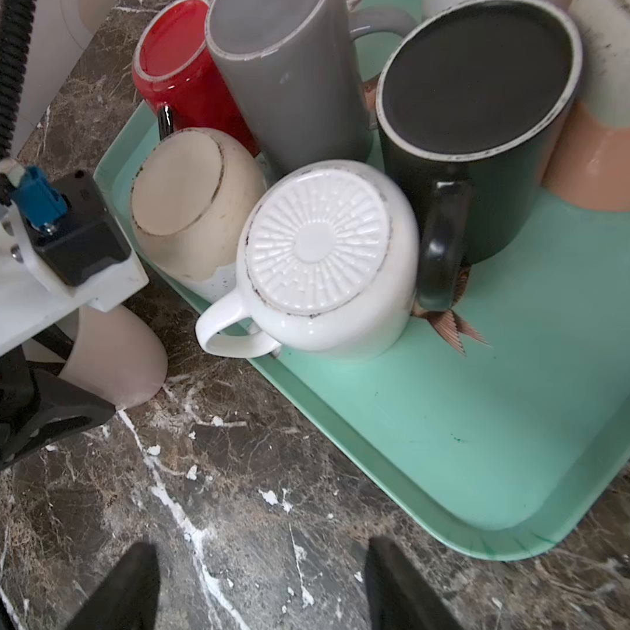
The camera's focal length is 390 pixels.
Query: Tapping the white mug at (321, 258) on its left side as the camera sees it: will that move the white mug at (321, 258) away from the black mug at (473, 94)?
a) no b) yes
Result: a)
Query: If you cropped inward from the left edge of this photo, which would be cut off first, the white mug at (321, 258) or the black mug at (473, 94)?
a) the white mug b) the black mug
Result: a)
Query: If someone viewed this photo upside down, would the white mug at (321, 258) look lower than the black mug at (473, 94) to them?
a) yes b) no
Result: b)
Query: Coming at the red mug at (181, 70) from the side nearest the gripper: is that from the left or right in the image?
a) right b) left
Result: a)
